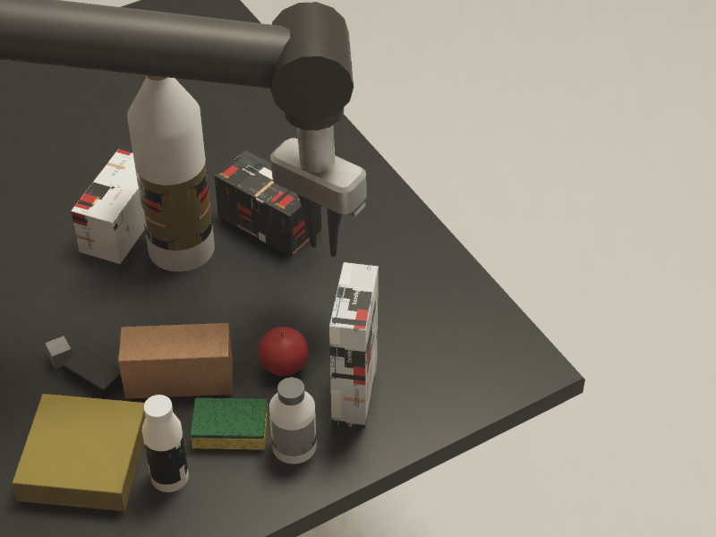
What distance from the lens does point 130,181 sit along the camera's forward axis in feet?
6.035

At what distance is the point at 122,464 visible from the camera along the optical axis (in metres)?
1.577

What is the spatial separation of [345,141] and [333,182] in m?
0.424

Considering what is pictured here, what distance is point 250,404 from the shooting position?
1.646 meters

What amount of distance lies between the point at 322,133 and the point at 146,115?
23.5cm

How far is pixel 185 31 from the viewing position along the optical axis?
145.6 cm

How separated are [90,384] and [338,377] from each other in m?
0.314

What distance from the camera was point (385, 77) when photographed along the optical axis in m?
3.269

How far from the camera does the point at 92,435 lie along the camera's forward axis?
5.266ft

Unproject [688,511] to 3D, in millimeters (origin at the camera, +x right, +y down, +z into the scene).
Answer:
(577, 424, 2442)

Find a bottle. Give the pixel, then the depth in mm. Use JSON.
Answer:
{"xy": [164, 445], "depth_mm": 1531}

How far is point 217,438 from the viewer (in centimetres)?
162.1

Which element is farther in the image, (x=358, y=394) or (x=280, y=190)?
(x=280, y=190)

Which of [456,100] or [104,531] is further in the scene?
[456,100]

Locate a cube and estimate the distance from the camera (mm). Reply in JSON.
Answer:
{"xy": [58, 351], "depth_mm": 1707}

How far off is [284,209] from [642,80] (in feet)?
5.524

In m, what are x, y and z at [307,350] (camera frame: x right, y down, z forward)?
(-0.061, 0.099, 1.699)

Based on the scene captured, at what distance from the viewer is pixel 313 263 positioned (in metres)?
1.843
